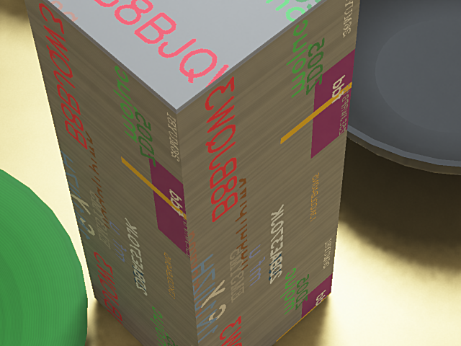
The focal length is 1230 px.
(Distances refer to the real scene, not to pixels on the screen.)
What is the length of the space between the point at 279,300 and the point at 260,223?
0.244 ft

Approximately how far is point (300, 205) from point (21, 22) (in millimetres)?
249

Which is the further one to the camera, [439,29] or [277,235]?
[439,29]

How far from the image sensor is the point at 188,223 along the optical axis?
403mm

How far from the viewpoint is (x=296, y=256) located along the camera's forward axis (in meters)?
0.494

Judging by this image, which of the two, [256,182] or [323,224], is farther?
[323,224]

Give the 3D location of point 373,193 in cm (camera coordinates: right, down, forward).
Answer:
(6.8, 1.0, 58.5)

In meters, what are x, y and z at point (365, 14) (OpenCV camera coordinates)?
(0.070, -0.082, 0.636)

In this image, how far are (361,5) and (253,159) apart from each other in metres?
0.249

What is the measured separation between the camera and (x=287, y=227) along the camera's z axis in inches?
18.43

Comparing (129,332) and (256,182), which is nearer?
(256,182)

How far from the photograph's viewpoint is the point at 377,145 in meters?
0.540

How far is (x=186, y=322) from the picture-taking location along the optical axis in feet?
1.543

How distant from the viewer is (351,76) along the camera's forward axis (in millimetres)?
425

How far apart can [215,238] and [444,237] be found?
0.178 metres

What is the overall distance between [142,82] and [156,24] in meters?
0.022

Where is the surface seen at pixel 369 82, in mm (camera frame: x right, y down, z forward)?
(70, -45, 617)

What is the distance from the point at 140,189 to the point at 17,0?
0.899ft

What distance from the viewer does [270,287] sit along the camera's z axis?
0.495m

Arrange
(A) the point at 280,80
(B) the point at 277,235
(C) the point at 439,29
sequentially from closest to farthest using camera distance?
1. (A) the point at 280,80
2. (B) the point at 277,235
3. (C) the point at 439,29

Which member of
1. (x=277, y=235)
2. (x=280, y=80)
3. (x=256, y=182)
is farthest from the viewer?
(x=277, y=235)

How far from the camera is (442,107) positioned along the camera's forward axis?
608mm

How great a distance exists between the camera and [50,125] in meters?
0.612
